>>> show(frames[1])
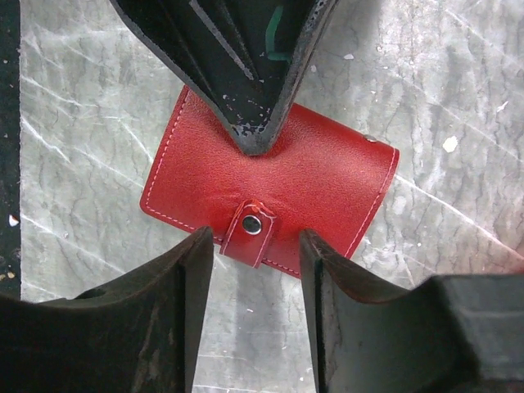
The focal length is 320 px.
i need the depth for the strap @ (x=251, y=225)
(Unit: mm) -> ~153 mm
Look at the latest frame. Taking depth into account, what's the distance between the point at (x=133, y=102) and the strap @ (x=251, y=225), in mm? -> ~87 mm
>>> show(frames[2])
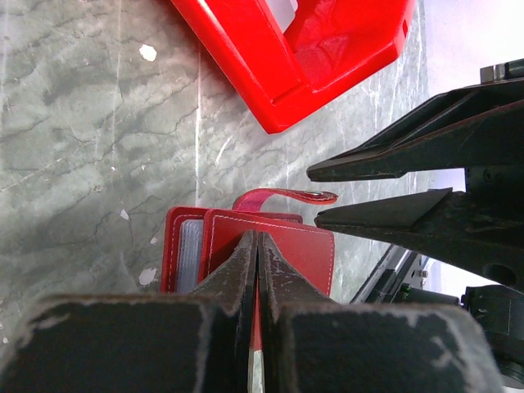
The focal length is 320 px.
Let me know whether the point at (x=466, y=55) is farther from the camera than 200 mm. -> yep
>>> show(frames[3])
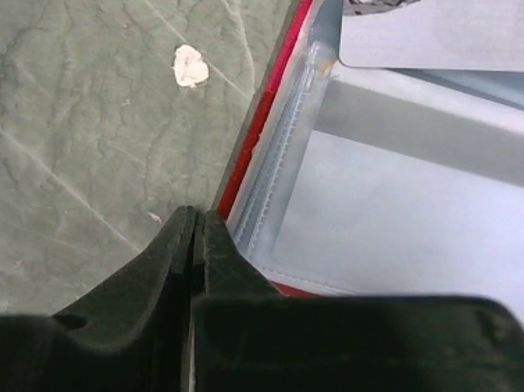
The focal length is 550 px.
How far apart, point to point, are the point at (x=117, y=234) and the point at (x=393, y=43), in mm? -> ~89 mm
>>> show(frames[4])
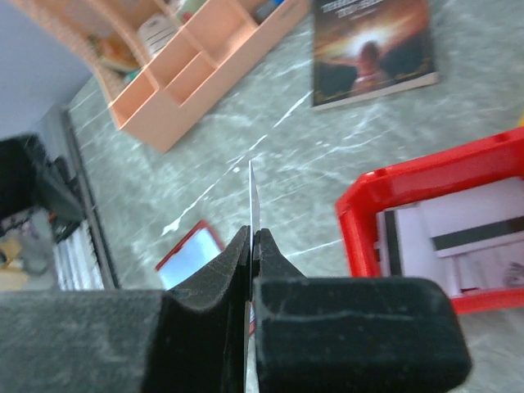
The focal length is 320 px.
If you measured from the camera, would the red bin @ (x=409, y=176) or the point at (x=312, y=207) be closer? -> the red bin @ (x=409, y=176)
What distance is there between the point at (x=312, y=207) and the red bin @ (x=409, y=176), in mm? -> ~130 mm
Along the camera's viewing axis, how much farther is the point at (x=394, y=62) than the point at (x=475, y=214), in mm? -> ~84 mm
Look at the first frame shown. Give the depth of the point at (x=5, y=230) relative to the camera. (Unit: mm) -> ~183 mm
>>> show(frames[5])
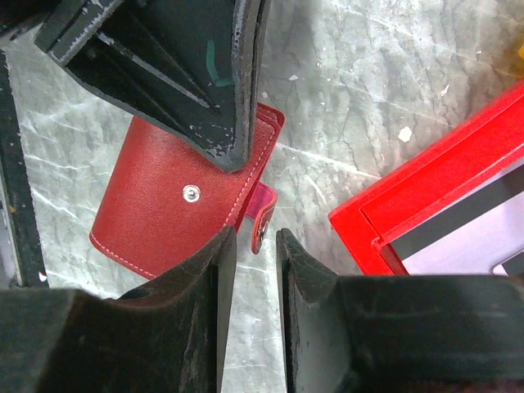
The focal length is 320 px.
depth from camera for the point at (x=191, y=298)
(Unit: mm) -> ~71 mm
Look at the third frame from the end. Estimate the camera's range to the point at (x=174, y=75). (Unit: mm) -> ~137 mm
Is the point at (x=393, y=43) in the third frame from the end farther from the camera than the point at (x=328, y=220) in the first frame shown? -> nope
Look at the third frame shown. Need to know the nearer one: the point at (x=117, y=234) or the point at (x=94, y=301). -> the point at (x=94, y=301)
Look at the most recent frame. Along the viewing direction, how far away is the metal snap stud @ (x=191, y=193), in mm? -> ~163 mm
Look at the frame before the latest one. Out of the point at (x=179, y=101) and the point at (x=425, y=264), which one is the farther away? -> the point at (x=179, y=101)
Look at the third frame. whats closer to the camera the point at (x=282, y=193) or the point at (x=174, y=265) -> the point at (x=174, y=265)
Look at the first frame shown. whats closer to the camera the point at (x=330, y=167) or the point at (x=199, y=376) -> the point at (x=330, y=167)
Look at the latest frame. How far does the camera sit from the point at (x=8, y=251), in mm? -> ~223 mm
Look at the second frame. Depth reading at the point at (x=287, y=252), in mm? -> ~172 mm
